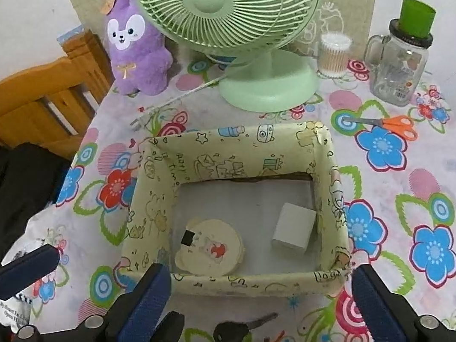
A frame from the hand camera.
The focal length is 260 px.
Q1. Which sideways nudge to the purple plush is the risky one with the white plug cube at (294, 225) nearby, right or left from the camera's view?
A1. Right

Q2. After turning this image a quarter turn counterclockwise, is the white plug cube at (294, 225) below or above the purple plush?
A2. Above

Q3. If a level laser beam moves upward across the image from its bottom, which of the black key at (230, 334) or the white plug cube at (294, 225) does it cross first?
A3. The black key

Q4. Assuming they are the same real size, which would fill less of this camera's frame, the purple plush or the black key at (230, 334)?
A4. The purple plush

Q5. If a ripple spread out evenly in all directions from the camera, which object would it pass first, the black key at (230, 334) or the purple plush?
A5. The black key

